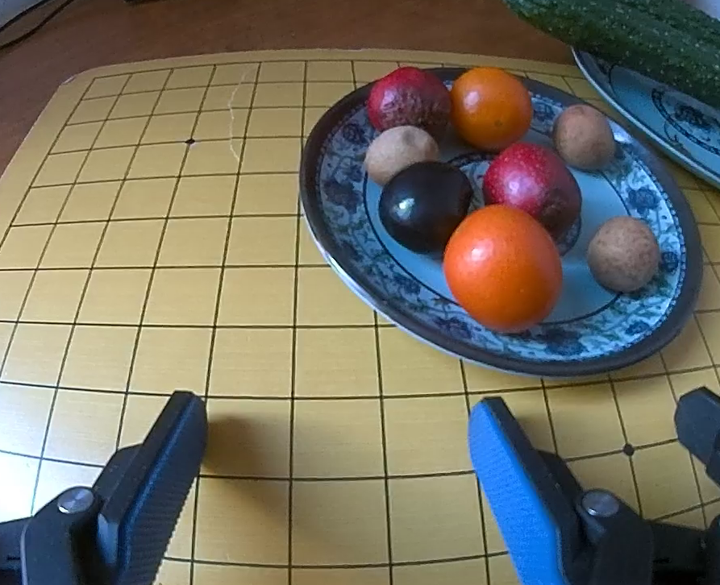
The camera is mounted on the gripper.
Camera-to-pixel (x=646, y=346) range? Reply in plain English.
Pixel (x=646, y=346) has a depth from the camera of 11.9 cm.
I want to know how far pixel (x=216, y=396) is from the camera. Reply in plain English.
The camera depth at pixel (x=216, y=396) is 11.9 cm.
I need to know if pixel (x=70, y=122) is closer than 8.5 cm to the camera. Yes or no?
No.
In this picture, how far from the camera is pixel (x=611, y=392)? Reply in plain English.
Pixel (x=611, y=392) has a depth from the camera of 12.3 cm.
I'm wondering how far pixel (x=580, y=458) is from pixel (x=216, y=396). Reply in plain English.
The distance of pixel (x=216, y=396) from pixel (x=580, y=458) is about 9.4 cm.
